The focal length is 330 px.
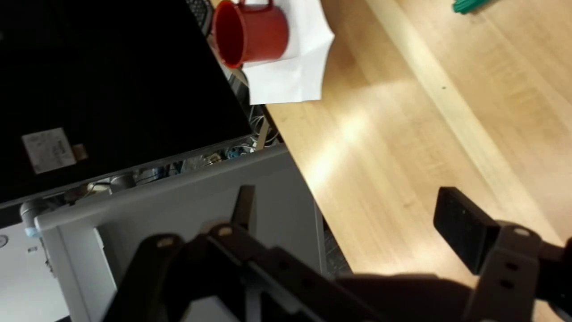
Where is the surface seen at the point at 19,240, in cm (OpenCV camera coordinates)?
(-197.3, 59.0, 242.5)

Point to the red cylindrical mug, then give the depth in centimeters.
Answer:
(264, 36), 45.0 centimeters

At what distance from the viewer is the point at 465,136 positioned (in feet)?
1.062

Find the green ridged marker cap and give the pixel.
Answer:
(468, 4)

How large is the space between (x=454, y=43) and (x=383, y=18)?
86 mm

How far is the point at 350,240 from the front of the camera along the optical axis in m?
0.506

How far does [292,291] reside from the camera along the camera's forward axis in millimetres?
80

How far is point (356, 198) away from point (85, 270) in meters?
1.018

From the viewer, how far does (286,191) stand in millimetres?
1564

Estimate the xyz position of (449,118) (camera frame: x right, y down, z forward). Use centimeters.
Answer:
(16.5, -4.3, 33.2)

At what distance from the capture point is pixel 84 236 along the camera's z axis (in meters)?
1.072

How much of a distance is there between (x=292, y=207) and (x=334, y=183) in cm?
109.5

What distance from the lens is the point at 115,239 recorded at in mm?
1153

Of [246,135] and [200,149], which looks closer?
[200,149]

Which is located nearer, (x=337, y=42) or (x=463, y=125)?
(x=463, y=125)

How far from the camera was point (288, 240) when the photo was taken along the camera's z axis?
1567 mm

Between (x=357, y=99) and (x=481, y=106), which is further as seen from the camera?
(x=357, y=99)

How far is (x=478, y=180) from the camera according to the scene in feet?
1.066

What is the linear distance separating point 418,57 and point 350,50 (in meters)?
0.094
